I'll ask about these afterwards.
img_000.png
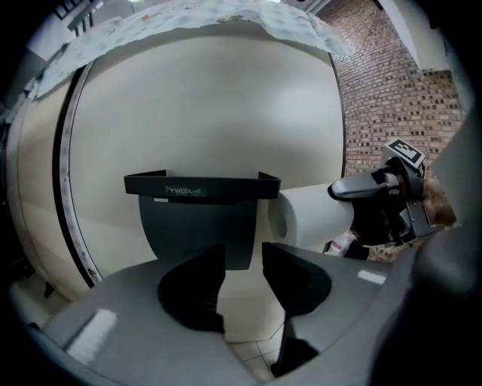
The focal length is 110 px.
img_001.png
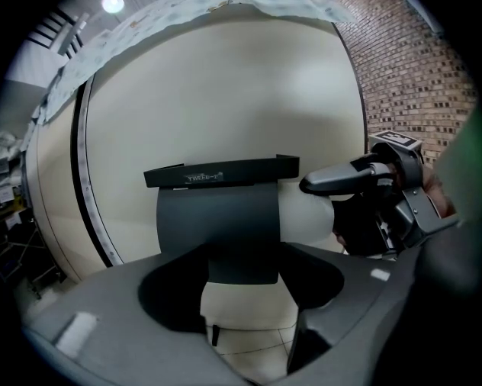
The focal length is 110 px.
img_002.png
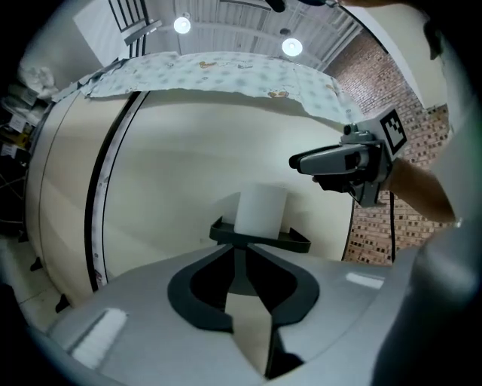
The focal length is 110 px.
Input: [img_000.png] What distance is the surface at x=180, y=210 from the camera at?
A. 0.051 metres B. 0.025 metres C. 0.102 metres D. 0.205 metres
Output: C
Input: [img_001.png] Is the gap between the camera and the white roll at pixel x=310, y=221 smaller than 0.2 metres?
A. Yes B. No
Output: A
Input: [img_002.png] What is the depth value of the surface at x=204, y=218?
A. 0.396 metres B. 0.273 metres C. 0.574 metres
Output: B
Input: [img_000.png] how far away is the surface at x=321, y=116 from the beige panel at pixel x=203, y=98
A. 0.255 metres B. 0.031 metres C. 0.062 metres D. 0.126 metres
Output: A
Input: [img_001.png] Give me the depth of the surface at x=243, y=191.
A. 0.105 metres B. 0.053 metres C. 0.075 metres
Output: A
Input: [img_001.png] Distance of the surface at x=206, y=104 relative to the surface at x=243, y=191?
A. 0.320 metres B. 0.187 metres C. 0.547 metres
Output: B
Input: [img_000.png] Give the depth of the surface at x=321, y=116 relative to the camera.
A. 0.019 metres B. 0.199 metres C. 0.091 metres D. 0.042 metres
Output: B
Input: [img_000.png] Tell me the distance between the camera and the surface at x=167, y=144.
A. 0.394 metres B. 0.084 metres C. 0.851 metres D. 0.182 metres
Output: D
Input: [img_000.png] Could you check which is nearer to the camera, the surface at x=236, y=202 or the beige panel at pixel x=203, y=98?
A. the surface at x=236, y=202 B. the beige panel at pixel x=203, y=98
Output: A
